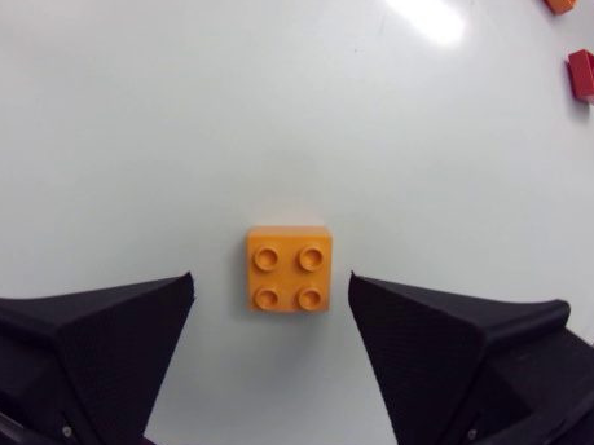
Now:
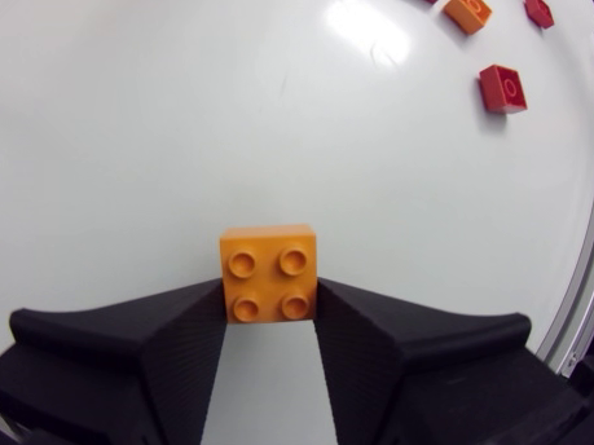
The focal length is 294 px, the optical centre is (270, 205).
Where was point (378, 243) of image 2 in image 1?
[472, 224]
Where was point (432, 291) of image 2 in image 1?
[513, 285]
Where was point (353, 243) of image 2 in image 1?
[448, 221]
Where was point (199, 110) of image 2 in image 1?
[282, 42]
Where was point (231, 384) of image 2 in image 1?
[283, 375]
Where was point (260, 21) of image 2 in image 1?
out of view
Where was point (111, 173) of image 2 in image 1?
[165, 110]
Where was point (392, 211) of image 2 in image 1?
[489, 188]
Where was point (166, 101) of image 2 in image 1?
[239, 29]
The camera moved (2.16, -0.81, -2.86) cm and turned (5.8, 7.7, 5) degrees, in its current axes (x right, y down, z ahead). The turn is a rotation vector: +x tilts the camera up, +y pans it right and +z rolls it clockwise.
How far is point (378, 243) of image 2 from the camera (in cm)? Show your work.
Match in image 1: (472, 224)
Lens distortion: too large to triangulate
Depth by eye ≈ 15.9 cm
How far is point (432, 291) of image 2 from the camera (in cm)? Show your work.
Match in image 1: (513, 285)
Lens distortion: too large to triangulate
Depth by eye ≈ 16.3 cm
